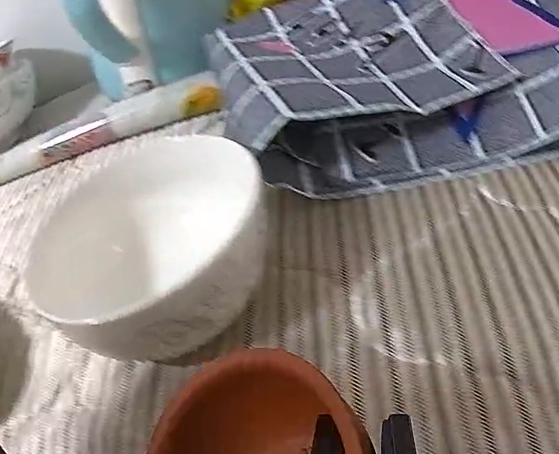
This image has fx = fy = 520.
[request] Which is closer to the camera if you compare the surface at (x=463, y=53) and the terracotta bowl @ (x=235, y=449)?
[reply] terracotta bowl @ (x=235, y=449)
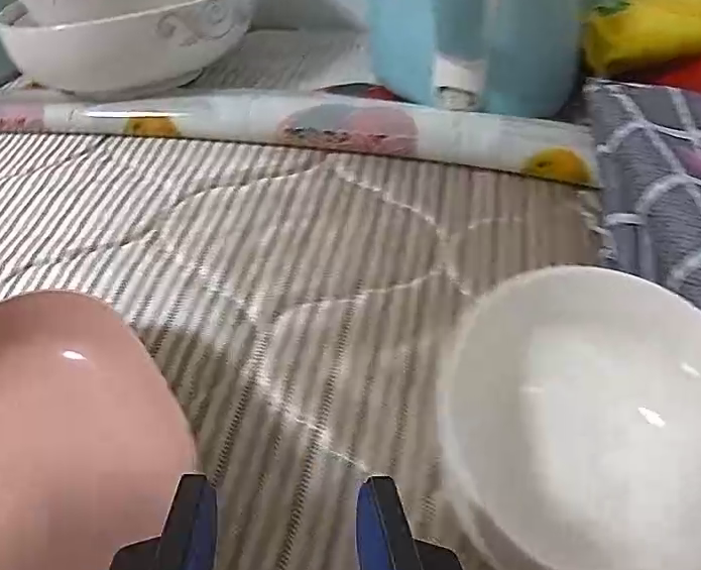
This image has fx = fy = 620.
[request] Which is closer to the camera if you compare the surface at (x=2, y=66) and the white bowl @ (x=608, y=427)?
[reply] white bowl @ (x=608, y=427)
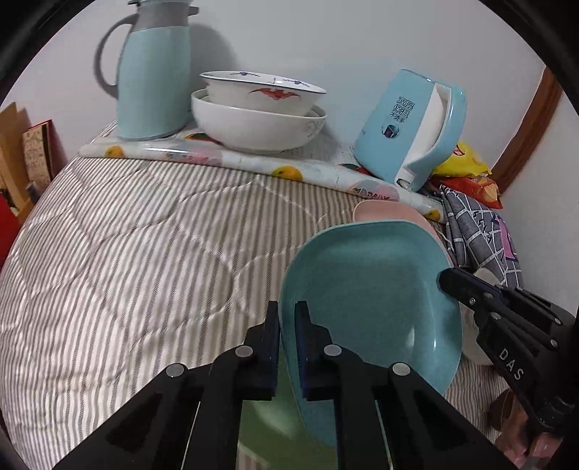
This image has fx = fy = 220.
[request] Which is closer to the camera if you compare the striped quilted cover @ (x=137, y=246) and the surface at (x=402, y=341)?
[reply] surface at (x=402, y=341)
